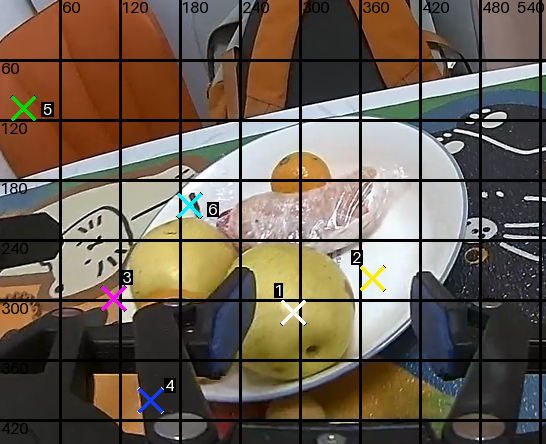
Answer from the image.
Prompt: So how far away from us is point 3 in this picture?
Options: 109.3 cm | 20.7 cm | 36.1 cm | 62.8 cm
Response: 36.1 cm

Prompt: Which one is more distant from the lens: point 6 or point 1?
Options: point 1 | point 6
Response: point 6

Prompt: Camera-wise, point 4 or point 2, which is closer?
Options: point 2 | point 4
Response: point 4

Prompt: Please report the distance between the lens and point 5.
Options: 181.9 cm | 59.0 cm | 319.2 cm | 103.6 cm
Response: 103.6 cm

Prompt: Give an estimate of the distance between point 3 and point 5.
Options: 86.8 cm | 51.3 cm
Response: 86.8 cm

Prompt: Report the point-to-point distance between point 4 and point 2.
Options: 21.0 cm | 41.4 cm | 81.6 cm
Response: 21.0 cm

